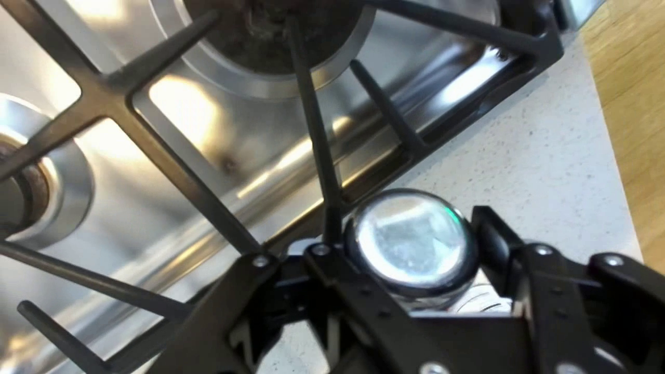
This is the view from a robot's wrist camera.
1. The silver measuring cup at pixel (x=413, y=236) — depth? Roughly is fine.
approximately 15 cm
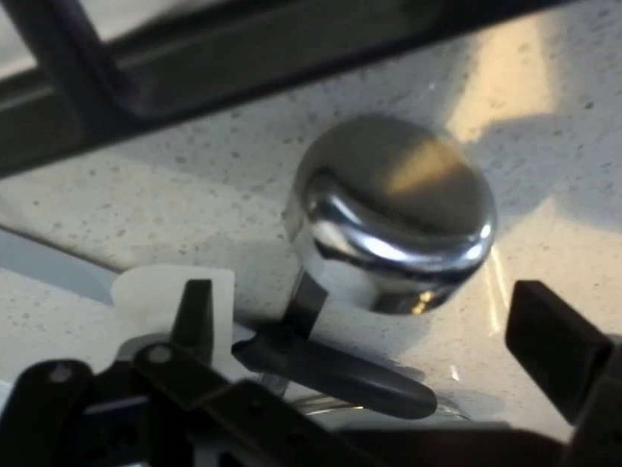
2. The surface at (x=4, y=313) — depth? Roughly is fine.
approximately 24 cm
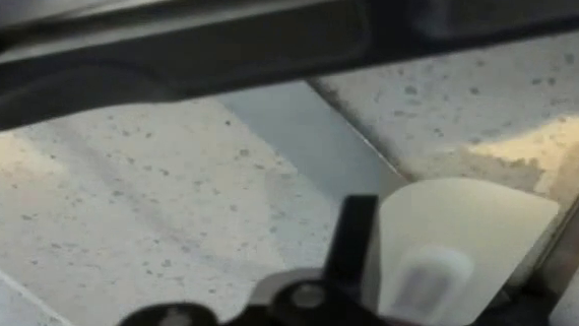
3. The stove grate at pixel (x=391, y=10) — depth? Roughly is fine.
approximately 13 cm
